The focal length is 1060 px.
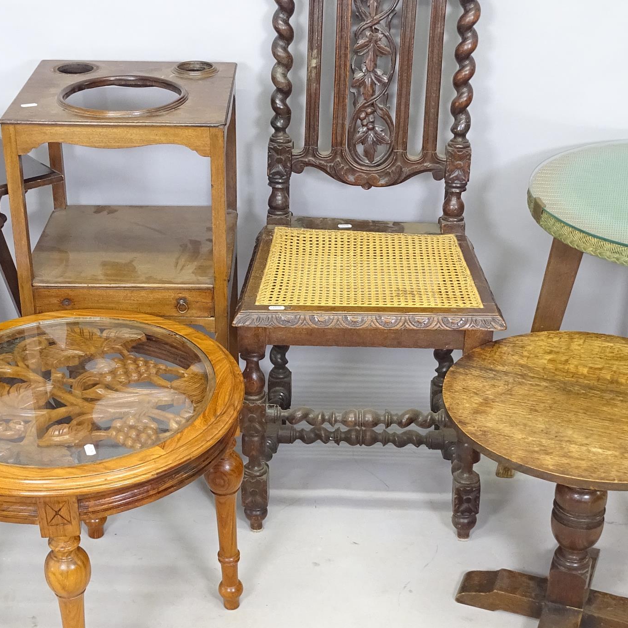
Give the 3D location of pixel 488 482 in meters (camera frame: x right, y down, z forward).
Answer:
(0.48, 0.46, 2.91)

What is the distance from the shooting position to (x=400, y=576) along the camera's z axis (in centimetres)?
251

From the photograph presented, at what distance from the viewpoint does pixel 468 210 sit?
3.01 m

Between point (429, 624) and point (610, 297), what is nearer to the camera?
point (429, 624)

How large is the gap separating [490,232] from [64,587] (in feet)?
5.31

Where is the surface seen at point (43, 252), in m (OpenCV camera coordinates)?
(-0.65, -0.15, 2.57)

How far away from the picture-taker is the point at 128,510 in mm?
2553

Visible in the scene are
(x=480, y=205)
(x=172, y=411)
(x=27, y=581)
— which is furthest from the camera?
(x=480, y=205)

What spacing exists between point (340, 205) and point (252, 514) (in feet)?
2.98

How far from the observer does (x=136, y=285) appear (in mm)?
2429

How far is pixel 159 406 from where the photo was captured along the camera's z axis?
2106 millimetres

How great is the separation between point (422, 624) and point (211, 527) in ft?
2.02

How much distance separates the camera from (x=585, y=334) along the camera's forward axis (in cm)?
246

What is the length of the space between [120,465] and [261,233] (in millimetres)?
975

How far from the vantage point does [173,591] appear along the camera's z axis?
8.05 feet

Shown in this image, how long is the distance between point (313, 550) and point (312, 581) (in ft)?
0.38

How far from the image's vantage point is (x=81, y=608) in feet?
6.66

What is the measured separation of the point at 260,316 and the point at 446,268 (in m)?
0.51

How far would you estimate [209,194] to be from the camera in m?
2.98

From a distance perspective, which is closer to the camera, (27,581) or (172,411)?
(172,411)

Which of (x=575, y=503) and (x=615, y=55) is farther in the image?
(x=615, y=55)

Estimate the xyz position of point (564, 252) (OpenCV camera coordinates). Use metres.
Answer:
(0.61, -0.15, 2.60)

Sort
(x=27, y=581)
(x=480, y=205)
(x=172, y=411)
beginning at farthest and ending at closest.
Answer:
(x=480, y=205) > (x=27, y=581) > (x=172, y=411)
